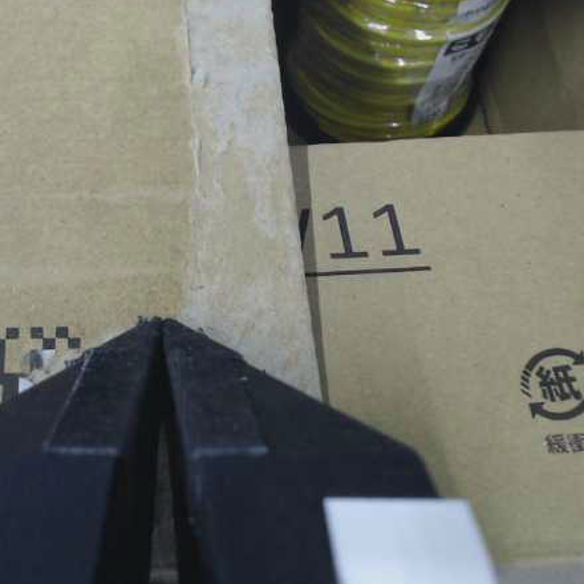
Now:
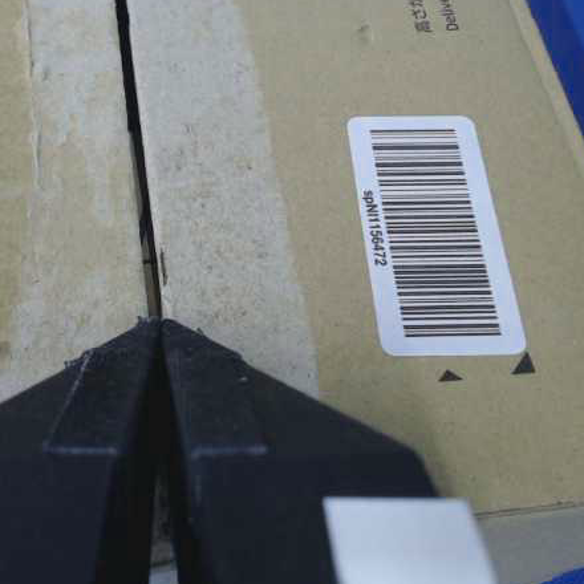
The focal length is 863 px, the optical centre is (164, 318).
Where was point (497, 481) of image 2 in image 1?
out of view
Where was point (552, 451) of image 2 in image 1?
out of view
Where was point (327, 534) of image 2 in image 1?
on the gripper
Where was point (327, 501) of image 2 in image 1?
on the gripper
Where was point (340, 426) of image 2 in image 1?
on the gripper
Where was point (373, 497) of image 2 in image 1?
on the gripper
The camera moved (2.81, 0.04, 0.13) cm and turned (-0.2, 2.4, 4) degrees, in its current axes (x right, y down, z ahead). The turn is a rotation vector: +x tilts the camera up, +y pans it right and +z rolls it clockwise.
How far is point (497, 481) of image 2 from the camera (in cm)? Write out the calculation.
In image 1: out of view, so can't triangulate
Depth ≈ 16.7 cm
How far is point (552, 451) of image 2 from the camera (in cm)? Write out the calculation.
In image 1: out of view, so can't triangulate
Depth ≈ 16.9 cm
